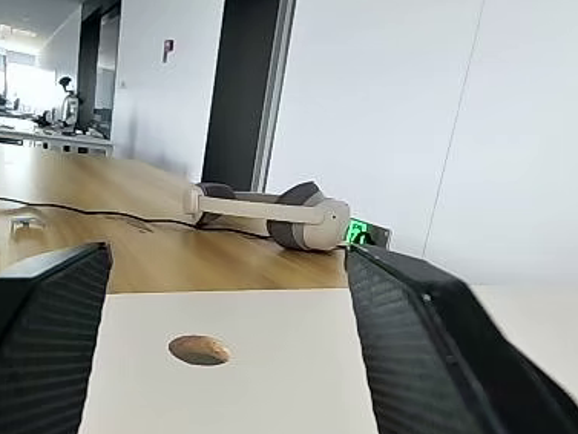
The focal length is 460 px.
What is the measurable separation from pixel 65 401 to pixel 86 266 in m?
0.025

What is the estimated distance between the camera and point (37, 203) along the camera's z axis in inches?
29.38

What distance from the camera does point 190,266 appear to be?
568mm

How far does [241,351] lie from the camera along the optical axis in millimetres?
355

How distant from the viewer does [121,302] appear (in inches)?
15.76

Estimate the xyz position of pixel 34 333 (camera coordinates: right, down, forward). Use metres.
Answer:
(-0.037, 0.017, 0.064)

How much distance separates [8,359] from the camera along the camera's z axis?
0.190 ft

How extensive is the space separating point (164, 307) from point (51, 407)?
353mm

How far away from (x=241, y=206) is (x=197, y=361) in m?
0.428

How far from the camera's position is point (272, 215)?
729 millimetres

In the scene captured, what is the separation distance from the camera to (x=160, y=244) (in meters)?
0.642

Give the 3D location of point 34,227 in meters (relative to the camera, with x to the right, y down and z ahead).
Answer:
(-0.344, 0.014, 0.596)

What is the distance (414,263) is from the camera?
0.083 m

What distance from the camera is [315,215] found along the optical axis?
72.2 centimetres

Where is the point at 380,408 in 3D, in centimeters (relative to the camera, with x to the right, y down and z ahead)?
(1.7, 3.5, 8.5)

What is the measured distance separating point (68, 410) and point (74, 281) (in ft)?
0.073
